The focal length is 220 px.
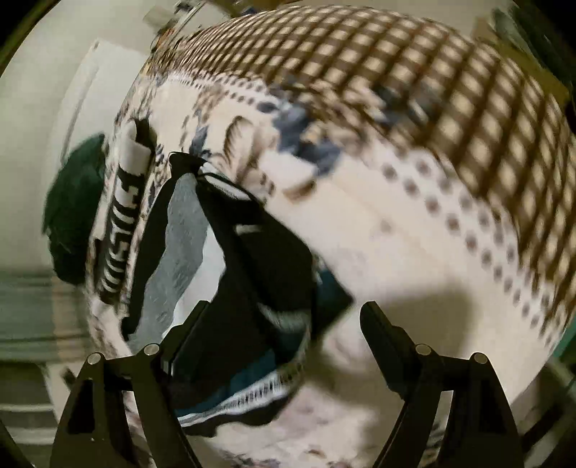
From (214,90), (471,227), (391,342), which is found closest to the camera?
(391,342)

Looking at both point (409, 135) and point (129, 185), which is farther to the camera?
point (129, 185)

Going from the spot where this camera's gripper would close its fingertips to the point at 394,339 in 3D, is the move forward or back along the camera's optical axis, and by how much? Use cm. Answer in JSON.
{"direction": "back", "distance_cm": 5.2}

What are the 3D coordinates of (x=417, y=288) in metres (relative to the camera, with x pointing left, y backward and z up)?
(-0.092, -0.138, -0.032)

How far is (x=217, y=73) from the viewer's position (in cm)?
26.8

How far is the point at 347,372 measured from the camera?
0.539 feet

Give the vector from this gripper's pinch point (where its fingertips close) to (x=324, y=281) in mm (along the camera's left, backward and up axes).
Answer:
(-29, -44, 7)

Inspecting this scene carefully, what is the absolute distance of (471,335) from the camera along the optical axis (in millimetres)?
111

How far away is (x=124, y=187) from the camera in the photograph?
1.130 feet

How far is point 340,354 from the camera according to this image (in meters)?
0.169

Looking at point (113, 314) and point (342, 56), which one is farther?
point (113, 314)

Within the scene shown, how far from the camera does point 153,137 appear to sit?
0.393 m

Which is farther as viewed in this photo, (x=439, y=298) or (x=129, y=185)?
(x=129, y=185)

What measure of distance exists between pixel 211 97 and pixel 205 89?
38 mm

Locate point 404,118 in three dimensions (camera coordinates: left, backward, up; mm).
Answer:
(-92, -140, 97)

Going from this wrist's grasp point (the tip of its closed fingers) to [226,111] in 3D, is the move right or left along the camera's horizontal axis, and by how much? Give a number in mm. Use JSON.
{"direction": "left", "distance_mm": 77}

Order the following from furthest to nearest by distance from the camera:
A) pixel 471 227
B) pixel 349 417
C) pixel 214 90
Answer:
pixel 214 90
pixel 349 417
pixel 471 227

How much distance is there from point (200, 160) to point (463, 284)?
301 millimetres

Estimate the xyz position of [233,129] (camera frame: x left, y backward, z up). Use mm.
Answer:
(61, -236, 131)

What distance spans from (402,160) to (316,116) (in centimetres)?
8.8

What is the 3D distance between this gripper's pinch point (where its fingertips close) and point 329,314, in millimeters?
57

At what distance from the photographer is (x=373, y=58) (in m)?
0.148

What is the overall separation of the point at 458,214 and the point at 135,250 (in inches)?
20.62

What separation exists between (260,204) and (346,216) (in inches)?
3.33

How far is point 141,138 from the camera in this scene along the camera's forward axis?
36.5 cm

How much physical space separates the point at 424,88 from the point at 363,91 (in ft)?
0.183

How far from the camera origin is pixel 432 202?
0.132 meters
